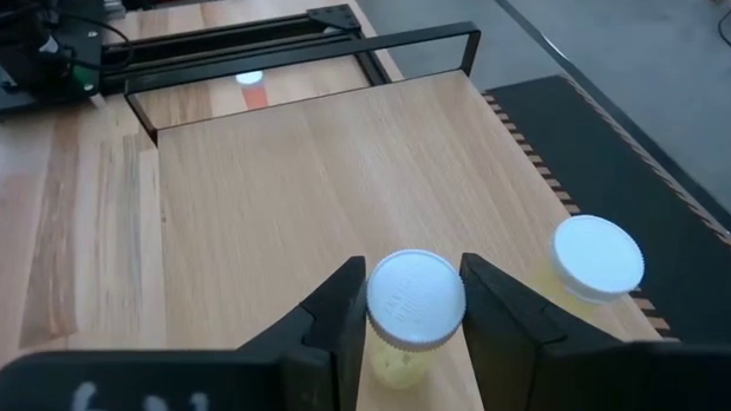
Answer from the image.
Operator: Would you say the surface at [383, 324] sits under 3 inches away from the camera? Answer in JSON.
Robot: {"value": false}
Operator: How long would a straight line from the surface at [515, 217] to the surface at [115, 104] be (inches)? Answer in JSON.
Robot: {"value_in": 18.3}
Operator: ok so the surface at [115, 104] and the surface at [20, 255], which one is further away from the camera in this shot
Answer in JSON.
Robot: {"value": "surface at [115, 104]"}
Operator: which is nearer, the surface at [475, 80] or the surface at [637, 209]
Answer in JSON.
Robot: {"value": "surface at [637, 209]"}
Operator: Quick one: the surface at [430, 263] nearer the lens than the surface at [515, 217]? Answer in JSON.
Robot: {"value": true}
